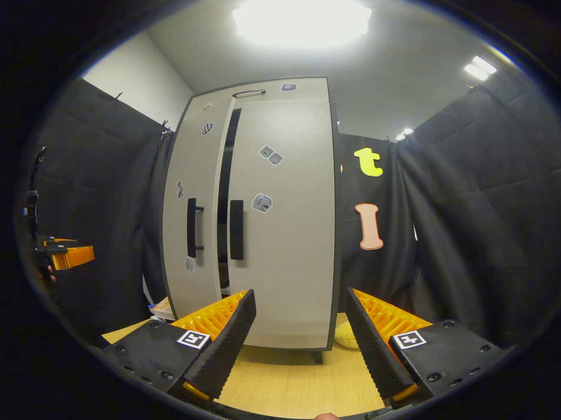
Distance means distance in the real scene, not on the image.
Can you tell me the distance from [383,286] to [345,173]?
35.66 inches

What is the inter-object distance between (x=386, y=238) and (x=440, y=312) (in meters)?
0.650

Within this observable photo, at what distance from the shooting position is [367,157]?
124.1 cm

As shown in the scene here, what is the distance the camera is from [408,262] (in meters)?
0.963

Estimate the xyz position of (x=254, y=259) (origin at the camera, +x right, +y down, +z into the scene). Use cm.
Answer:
(-5.8, 12.2, 39.3)

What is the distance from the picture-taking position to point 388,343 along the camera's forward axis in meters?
0.060

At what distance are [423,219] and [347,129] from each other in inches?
40.83

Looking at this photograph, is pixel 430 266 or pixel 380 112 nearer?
pixel 430 266

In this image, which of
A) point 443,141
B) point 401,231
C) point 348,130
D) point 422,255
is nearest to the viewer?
point 443,141

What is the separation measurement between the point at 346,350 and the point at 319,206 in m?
0.724

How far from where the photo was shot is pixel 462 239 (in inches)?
21.65

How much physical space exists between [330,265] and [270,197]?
0.215 m

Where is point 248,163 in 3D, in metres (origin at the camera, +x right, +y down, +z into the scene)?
(-0.076, -0.122, 0.422)

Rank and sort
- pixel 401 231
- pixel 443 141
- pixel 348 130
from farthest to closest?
pixel 348 130 > pixel 401 231 > pixel 443 141

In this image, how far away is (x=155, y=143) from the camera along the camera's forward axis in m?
1.244

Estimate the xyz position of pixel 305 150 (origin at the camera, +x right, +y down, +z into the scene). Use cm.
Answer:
(5.7, -16.1, 42.0)

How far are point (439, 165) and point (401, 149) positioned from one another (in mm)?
484

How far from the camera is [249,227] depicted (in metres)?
0.401

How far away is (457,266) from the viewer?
21.64 inches

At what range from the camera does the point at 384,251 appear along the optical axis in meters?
1.023

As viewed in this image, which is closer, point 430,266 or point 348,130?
point 430,266

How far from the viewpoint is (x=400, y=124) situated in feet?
3.893
